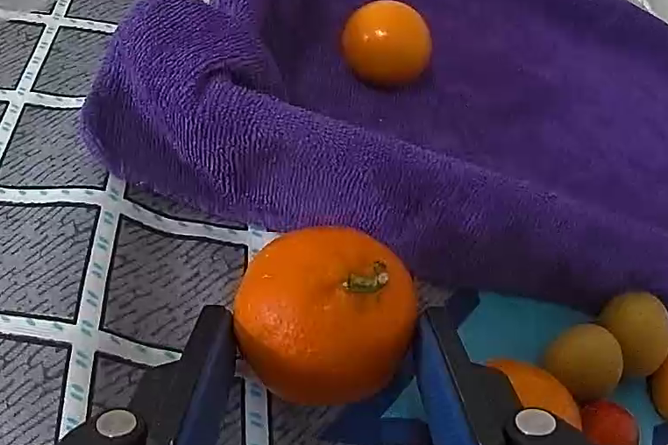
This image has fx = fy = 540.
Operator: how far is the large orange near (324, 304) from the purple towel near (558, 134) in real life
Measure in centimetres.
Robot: 15.9 cm
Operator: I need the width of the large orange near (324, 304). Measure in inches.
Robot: 1.5 in
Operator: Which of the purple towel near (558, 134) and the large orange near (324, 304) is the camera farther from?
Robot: the purple towel
